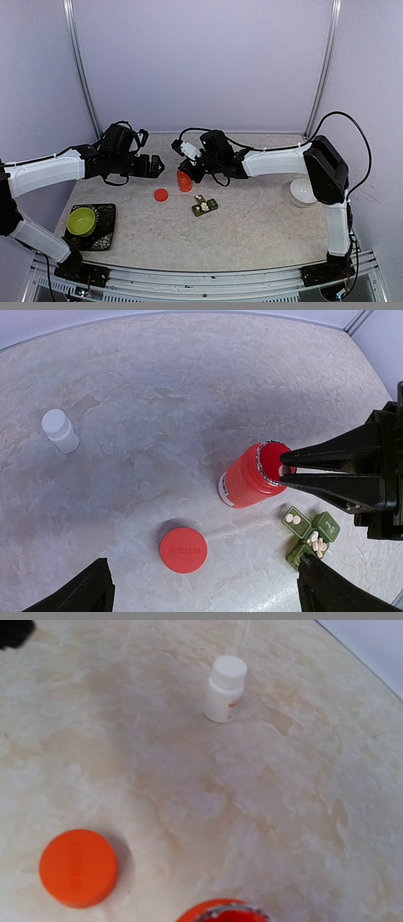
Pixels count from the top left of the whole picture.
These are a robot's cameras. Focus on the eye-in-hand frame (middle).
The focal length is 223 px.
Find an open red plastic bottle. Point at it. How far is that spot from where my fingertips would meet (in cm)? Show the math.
Where the fingertips would meet: pixel (205, 571), depth ≈ 9.4 cm
Open red plastic bottle: pixel (249, 481), depth ≈ 19.3 cm
Ahead = object depth − fingertip depth = 19.3 − 9.4 = 9.9 cm
Right of the fingertips ≈ 4.0 cm
Down from the fingertips ≈ -3.3 cm
Straight-line distance = √(ahead² + right² + down²) = √(9.9² + 4.0² + (-3.3)²) = 11.2 cm
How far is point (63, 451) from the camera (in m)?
0.239
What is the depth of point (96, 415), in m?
0.273
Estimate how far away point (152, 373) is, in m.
0.315
